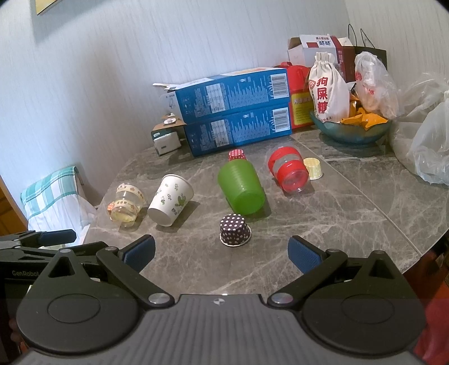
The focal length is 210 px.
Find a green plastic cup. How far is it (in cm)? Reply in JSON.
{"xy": [239, 183], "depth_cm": 33.3}
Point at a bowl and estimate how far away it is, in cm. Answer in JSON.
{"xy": [345, 133], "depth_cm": 41.2}
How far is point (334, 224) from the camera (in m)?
0.28
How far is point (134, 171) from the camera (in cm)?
62.7
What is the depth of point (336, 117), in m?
0.43
